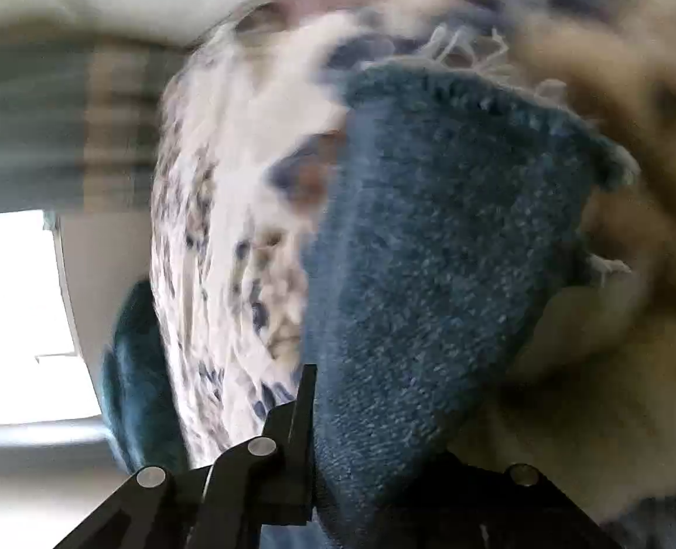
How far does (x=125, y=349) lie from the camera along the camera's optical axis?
118.8 cm

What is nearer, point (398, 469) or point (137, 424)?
point (398, 469)

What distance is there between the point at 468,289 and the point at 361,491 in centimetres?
4.7

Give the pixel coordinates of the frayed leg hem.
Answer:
(454, 213)

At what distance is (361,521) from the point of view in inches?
2.47

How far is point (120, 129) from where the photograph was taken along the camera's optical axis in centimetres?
114.2

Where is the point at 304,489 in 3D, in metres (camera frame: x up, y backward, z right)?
(-0.046, -0.068, -0.007)

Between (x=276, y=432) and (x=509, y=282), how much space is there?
0.07 m

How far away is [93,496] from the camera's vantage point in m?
1.70

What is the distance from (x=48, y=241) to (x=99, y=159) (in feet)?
1.89

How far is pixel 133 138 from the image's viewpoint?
1.19 m

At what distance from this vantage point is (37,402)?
166.7 centimetres

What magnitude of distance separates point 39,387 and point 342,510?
2.58m

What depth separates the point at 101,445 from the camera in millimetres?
1866

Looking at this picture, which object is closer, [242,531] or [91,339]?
[242,531]

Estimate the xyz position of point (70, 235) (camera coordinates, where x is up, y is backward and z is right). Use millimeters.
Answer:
(184, -1306, -1217)

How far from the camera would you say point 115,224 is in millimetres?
1401

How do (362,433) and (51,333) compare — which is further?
(51,333)
